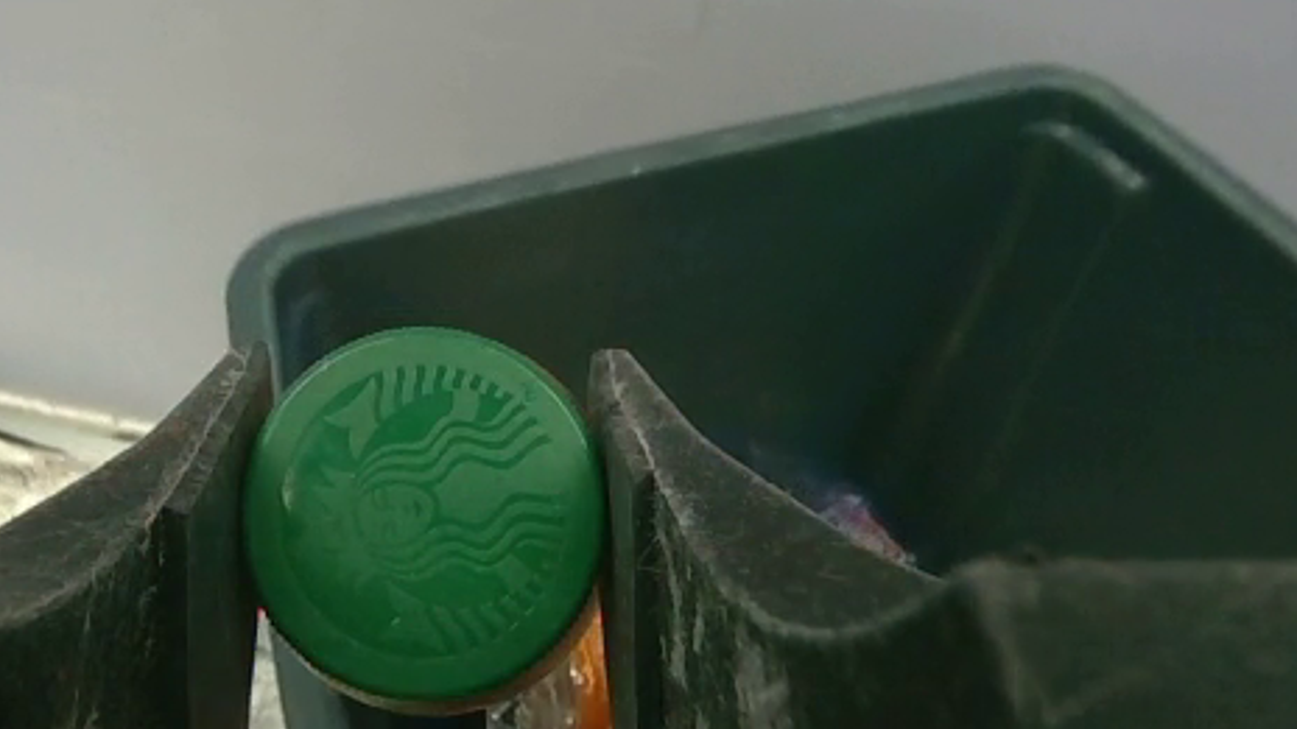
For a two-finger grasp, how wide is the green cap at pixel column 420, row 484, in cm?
Around 3.7 cm, I'd say.
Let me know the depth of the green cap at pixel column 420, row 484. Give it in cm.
Roughly 11.6 cm from the viewpoint.
